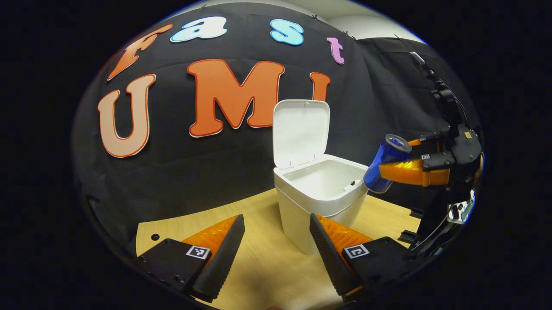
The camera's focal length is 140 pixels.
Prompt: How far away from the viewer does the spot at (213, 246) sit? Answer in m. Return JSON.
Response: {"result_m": 0.072}

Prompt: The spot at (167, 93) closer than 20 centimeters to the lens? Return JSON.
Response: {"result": false}

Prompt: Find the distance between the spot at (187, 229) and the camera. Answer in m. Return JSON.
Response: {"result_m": 0.421}

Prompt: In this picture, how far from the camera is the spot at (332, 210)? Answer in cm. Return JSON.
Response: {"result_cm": 22.2}

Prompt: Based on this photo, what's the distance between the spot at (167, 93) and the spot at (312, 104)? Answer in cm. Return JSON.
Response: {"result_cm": 45.0}

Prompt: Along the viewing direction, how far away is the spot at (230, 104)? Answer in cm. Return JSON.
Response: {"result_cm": 43.2}

